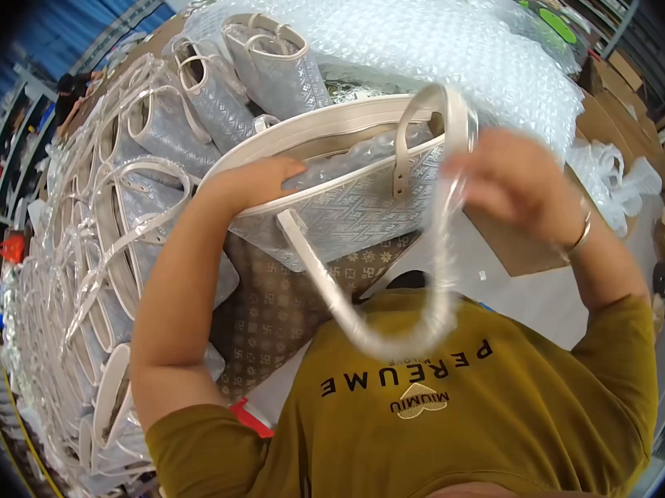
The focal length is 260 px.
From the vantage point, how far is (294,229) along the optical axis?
256 millimetres

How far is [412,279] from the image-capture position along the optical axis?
0.680 metres

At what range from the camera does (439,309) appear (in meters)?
0.155

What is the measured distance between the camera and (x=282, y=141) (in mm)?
316

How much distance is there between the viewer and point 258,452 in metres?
0.161

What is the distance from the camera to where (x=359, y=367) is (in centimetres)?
21.1

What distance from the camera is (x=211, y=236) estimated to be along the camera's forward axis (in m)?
0.222

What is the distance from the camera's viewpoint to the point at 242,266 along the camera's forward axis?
1.778ft

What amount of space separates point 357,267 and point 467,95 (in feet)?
1.382

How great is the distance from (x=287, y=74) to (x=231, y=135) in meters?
0.220

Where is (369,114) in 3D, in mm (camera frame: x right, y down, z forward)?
(48, -176, 301)

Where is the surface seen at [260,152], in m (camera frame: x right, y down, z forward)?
(-0.096, -0.129, 0.315)

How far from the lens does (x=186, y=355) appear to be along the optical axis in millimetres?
194

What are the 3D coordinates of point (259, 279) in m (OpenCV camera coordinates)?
(-0.156, 0.065, 0.531)
